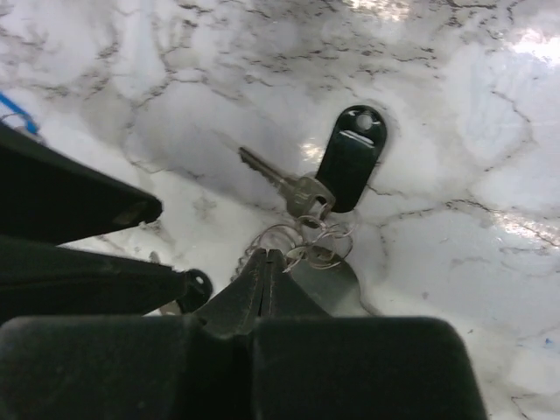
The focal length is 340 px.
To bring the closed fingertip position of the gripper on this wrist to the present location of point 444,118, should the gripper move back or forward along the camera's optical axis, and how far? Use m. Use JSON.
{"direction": "back", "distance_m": 0.023}

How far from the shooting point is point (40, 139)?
0.226 meters

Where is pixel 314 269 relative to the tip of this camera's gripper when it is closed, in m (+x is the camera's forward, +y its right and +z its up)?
(0.024, 0.022, -0.009)

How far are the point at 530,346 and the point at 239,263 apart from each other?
0.142 metres

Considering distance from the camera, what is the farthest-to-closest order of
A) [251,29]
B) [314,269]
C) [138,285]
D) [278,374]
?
[314,269], [251,29], [138,285], [278,374]

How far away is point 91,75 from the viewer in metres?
0.188

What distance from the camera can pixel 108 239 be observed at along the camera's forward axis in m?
0.236

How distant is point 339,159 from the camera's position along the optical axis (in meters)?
0.145

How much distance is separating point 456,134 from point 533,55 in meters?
0.032

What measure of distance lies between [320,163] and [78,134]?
0.157 m

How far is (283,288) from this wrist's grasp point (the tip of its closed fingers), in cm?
5.0

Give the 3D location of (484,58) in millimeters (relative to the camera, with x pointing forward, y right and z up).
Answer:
(115, 68, 52)

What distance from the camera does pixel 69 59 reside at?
0.190 metres

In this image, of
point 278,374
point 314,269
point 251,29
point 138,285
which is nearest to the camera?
point 278,374

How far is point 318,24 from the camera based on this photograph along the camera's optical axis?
0.432ft

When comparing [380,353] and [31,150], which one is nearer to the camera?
[380,353]

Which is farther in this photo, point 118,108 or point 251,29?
point 118,108

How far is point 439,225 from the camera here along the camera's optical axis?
0.141 meters

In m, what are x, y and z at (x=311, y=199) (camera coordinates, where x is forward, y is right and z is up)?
(0.159, 0.013, 0.005)

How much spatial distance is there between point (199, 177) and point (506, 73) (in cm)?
14.1

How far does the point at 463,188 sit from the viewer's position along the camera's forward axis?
0.132 meters

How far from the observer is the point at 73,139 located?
0.213 metres

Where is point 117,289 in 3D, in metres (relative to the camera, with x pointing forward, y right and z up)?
(0.112, -0.054, -0.025)

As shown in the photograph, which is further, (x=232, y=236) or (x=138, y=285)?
(x=232, y=236)

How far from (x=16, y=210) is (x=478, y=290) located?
18.7 centimetres

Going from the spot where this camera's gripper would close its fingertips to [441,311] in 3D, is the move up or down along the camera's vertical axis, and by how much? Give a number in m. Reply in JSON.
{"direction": "down", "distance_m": 0.025}

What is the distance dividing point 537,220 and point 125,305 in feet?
0.500
